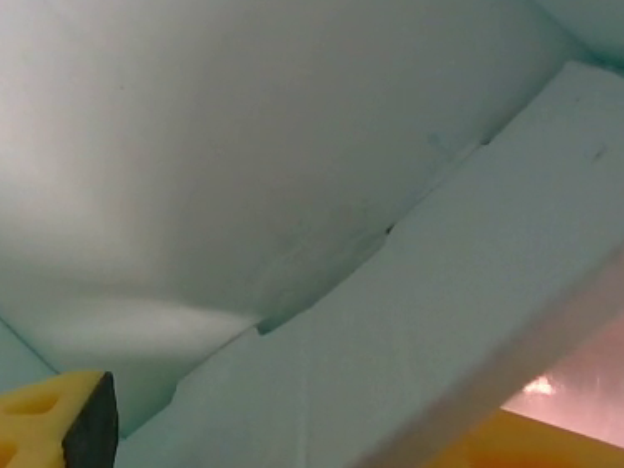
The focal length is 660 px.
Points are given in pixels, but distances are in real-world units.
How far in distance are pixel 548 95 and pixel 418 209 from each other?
0.93 inches

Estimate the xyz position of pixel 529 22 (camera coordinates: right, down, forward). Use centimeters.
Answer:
(2.9, -2.8, 8.8)

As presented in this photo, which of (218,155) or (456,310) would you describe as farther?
(218,155)

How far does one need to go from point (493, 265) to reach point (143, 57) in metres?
0.060

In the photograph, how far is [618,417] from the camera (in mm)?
108

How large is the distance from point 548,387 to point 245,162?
58 mm

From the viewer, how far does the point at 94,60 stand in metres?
0.099

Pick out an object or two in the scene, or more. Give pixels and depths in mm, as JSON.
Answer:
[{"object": "paper box", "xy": [117, 104], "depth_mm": 101}]

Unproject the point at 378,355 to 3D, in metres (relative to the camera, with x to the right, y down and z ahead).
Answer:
(0.007, 0.014, 0.077)

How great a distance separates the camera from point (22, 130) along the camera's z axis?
4.09 inches

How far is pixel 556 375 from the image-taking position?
0.107m

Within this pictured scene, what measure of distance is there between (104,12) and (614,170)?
0.073m

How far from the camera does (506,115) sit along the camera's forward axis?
0.093 m

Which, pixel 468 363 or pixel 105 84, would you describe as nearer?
pixel 468 363

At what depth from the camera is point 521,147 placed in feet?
0.280

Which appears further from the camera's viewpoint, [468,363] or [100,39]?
[100,39]

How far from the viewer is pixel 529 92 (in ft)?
0.300

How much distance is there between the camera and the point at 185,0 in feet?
0.309
